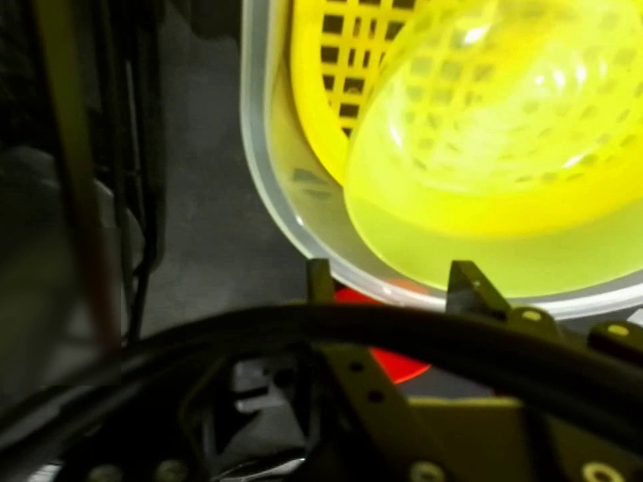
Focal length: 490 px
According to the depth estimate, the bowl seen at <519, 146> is 195 millimetres from the camera.
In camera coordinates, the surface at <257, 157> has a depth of 151 millimetres.
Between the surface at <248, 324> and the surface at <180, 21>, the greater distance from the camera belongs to the surface at <180, 21>.
